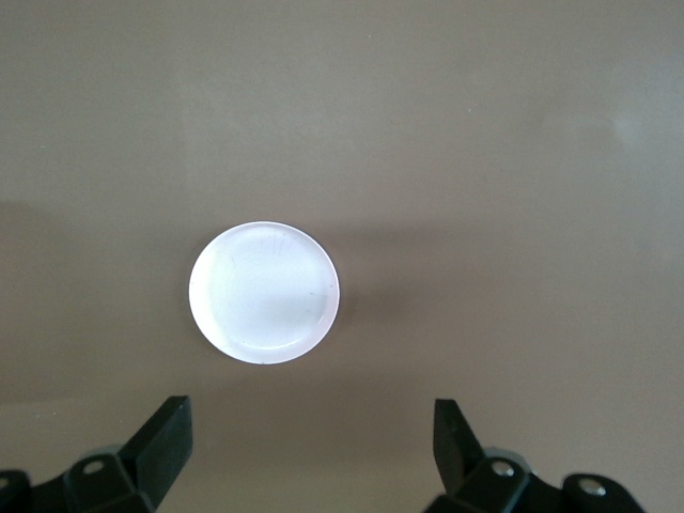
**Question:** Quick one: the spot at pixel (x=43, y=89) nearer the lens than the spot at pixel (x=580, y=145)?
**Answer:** yes

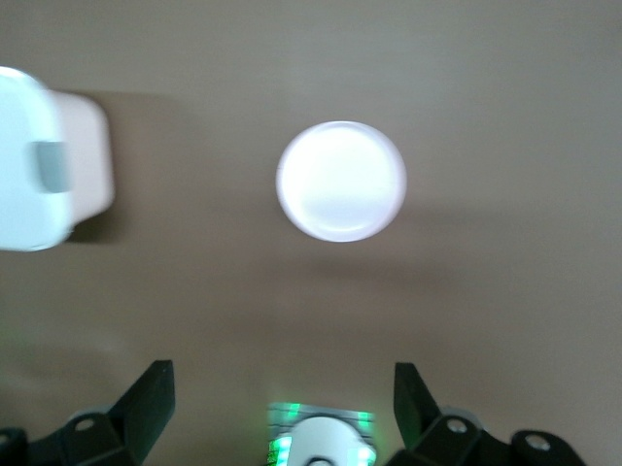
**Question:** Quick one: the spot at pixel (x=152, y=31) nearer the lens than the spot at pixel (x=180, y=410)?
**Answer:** yes

